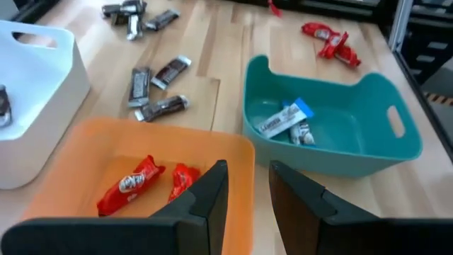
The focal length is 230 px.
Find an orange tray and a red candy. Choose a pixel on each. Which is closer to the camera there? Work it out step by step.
Orange tray: at (109, 144), depth ~ 27.0 cm
Red candy: at (132, 185), depth ~ 24.4 cm
Comparison: 24.4 < 27.0
Closer to the camera: red candy
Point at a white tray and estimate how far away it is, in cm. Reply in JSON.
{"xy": [43, 74], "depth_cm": 34.2}
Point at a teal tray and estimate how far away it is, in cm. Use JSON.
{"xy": [359, 148], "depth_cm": 33.1}
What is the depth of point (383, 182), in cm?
30.7
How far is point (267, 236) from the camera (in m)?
0.252
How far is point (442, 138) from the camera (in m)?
0.364
